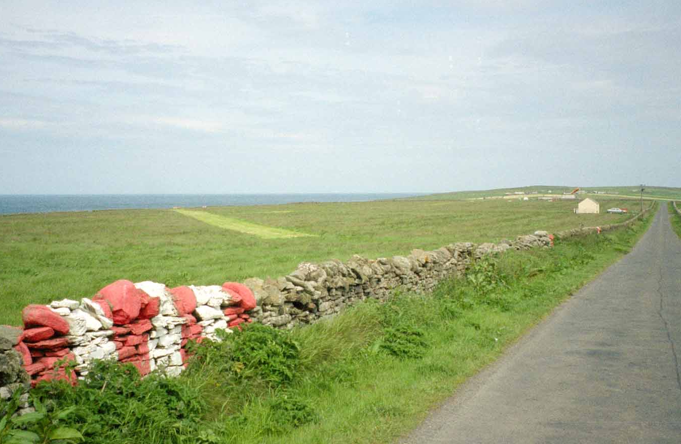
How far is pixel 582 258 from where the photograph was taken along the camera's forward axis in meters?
23.7

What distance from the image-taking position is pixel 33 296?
14.5 meters

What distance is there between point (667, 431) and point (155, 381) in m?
5.58

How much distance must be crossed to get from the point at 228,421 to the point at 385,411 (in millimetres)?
1847

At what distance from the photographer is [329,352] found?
8.18 meters

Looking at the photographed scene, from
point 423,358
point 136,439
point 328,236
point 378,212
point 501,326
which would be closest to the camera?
point 136,439

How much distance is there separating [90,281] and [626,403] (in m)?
16.3

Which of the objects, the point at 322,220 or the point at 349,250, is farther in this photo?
the point at 322,220

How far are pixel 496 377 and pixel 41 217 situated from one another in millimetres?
64392

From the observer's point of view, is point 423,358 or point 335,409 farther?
point 423,358

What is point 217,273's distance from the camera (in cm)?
1955

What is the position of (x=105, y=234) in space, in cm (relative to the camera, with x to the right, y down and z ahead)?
(-1759, 93, 3928)

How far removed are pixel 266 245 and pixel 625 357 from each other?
82.9ft

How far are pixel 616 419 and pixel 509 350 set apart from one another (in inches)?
128

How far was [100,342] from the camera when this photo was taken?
18.4 feet

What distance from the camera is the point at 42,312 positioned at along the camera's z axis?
5098 millimetres

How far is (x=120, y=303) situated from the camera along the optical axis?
5.84 meters

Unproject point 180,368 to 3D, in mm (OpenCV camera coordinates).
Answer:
(-2021, 1853, 6608)

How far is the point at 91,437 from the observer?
4.77 meters

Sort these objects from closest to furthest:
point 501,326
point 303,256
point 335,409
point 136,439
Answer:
point 136,439 < point 335,409 < point 501,326 < point 303,256

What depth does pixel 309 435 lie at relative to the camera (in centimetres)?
558

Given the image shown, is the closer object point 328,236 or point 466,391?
point 466,391

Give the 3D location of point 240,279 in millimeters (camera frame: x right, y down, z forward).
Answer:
(-3416, 1977, 17952)
